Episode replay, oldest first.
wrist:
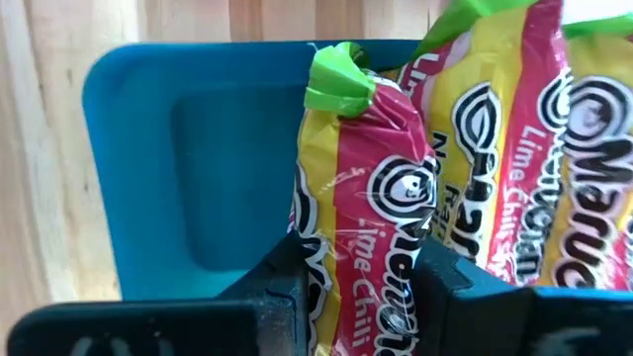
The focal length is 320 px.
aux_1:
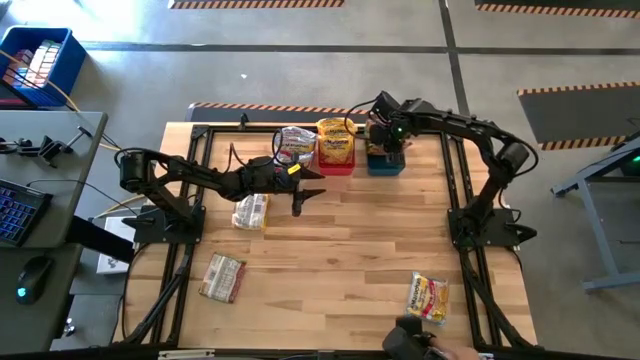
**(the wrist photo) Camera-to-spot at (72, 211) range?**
approximately 170 mm

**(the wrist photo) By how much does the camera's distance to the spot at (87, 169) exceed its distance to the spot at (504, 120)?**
approximately 77 mm

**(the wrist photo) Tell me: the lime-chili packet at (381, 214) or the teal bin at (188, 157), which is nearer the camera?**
the lime-chili packet

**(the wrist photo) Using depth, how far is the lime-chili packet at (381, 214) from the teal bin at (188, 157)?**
approximately 135 mm

